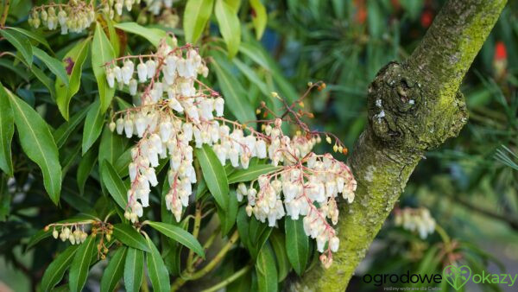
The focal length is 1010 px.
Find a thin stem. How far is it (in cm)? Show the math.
Location: (194, 235)
Edge pixels: (189, 269), (198, 203)
Size in the image = √((198 − 189)² + (269 − 203)²) = 67 px
True size ≈ 3.7 cm
Distance = focal length × true size ÷ size in the image = 1010 × 3.7 ÷ 67 = 55.8 cm
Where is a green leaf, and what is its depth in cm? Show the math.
Location: (38, 144)
Edge pixels: (8, 91), (59, 199)
Size in the image = √((59 − 8)² + (199 − 91)²) = 119 px
True size ≈ 6.3 cm
Distance = focal length × true size ÷ size in the image = 1010 × 6.3 ÷ 119 = 53.5 cm
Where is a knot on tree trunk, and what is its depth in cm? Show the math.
Location: (413, 111)
Edge pixels: (368, 93), (461, 128)
Size in the image = √((461 − 368)² + (128 − 93)²) = 99 px
True size ≈ 5.1 cm
Distance = focal length × true size ÷ size in the image = 1010 × 5.1 ÷ 99 = 52.0 cm
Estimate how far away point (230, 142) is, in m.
0.537
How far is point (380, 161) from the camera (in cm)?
53.6
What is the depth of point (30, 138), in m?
0.530
